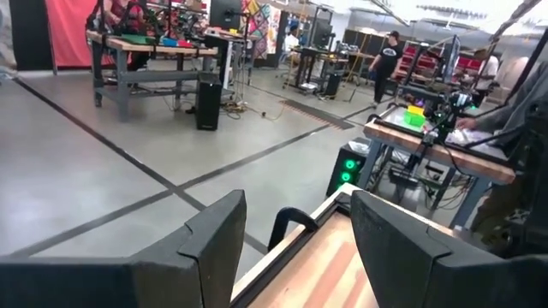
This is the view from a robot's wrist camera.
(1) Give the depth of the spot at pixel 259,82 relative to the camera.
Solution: approx. 6.36 metres
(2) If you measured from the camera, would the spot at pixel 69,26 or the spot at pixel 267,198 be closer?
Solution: the spot at pixel 267,198
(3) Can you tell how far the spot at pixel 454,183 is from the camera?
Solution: approx. 2.56 metres
